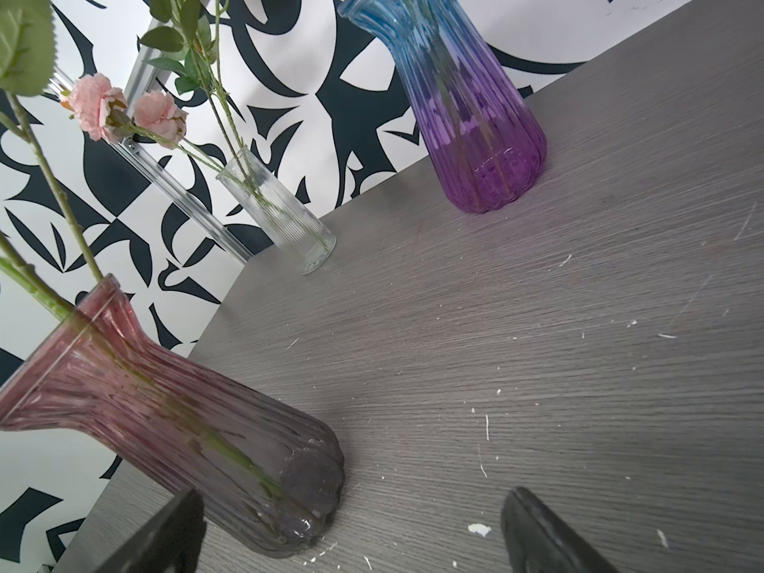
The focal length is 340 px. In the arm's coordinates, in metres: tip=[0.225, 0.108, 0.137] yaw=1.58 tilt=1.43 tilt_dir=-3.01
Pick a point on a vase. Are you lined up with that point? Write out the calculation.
Vase: at (209, 435)
Spot straight below the gripper: below the image
Gap right in the image ≈ -0.130 m
Gap up in the image ≈ 0.083 m
Image right, in the arm's axes = (cos(yaw), sin(yaw)) = (cos(1.58), sin(1.58)) = (-0.009, 1.000)
Image up, in the arm's axes = (-sin(yaw), cos(yaw)) = (-1.000, -0.009)
Move = gap right × image right + gap up × image up = -0.130 × (-0.009, 1.000) + 0.083 × (-1.000, -0.009) = (-0.082, -0.131) m
Goal = tip + move = (0.225, 0.108) + (-0.082, -0.131) = (0.143, -0.023) m
Length of the move = √((-0.082)² + (-0.131)²) = 0.155 m
Lined up (within 0.02 m)? 0.155 ≥ 0.02, so no
